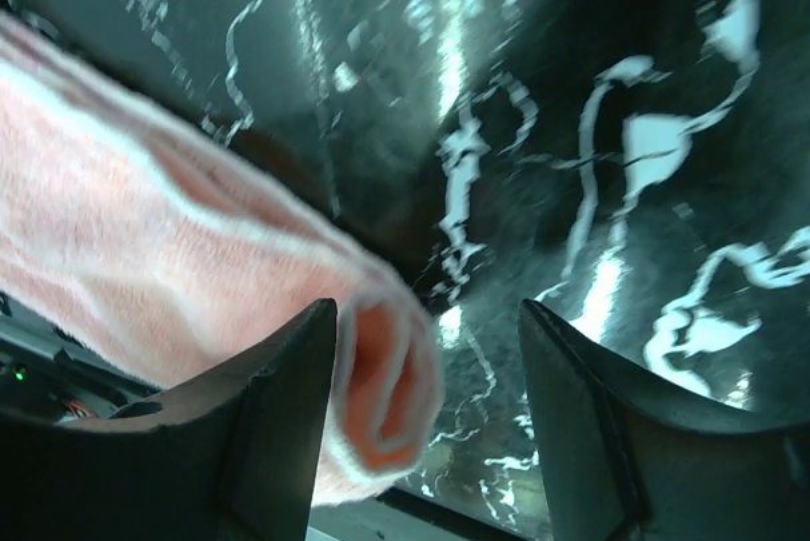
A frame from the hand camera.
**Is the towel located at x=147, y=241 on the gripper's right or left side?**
Left

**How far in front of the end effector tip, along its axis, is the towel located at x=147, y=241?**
~0.033 m

